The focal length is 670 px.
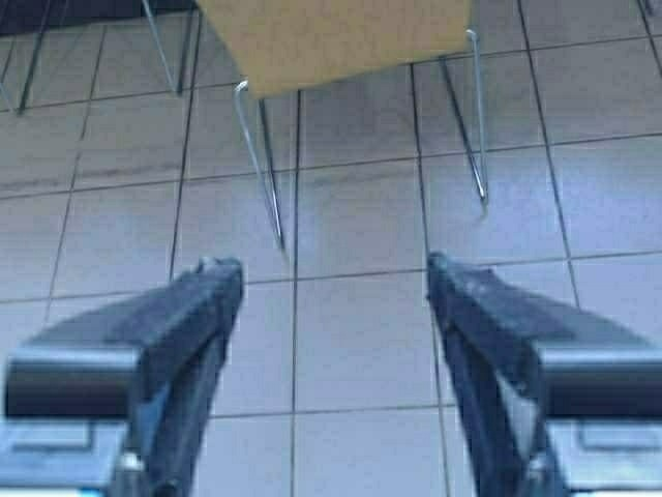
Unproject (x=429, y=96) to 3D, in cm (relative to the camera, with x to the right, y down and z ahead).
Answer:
(15.8, -31.6, 154.6)

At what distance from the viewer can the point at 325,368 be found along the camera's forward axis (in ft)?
4.20

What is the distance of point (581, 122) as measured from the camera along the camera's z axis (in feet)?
4.80

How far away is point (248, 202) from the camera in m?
1.48

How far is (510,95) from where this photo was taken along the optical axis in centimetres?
152.0

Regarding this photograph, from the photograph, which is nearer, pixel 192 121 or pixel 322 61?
pixel 322 61

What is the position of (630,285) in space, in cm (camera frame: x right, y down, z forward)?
(50.5, 9.9, 124.8)

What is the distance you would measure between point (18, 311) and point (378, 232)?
79.9 cm

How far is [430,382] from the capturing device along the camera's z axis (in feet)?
3.98

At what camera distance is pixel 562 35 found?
157.9 cm

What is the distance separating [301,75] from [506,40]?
0.74 m

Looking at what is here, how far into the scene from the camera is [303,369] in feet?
4.23

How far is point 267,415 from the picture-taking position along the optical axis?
1256 mm

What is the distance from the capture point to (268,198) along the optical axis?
1428 mm

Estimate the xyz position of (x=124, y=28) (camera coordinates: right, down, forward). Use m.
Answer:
(-0.635, -0.548, 1.773)

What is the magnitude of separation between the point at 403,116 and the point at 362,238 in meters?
0.32

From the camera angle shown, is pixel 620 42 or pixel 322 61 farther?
pixel 620 42

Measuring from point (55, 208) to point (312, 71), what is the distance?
83.2 cm

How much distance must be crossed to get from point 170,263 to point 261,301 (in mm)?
234

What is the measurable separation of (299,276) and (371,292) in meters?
0.16
